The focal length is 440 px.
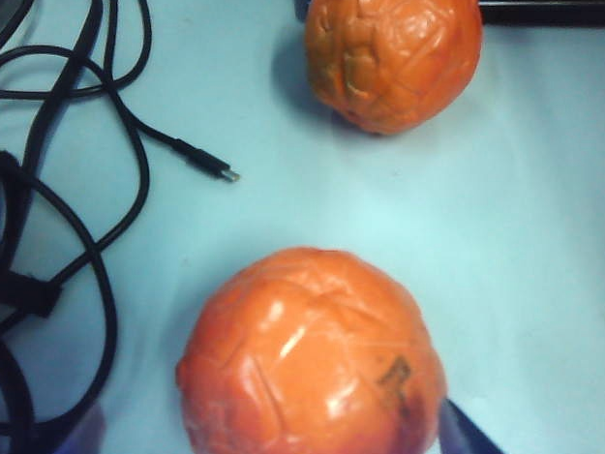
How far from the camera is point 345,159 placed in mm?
212

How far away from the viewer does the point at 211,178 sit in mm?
208

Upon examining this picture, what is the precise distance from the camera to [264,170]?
0.21 meters

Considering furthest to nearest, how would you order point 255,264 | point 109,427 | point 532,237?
point 532,237, point 109,427, point 255,264

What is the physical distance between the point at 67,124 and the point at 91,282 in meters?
0.09

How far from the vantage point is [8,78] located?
0.757 feet

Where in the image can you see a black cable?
(143, 163)

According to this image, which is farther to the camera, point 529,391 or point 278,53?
point 278,53

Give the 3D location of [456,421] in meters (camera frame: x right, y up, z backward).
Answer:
(0.030, -0.038, -0.086)

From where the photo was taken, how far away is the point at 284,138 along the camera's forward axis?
21.7cm

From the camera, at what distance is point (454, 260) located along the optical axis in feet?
0.62

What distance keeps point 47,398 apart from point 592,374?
21.0cm

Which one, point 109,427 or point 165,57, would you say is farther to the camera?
point 165,57

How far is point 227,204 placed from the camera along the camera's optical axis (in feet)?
0.66

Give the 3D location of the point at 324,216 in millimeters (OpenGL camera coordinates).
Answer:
(10, 5, -199)

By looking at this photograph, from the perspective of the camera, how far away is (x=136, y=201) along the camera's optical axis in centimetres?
19.8

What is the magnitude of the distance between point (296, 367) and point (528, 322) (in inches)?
4.77

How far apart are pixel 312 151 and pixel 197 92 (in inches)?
2.70
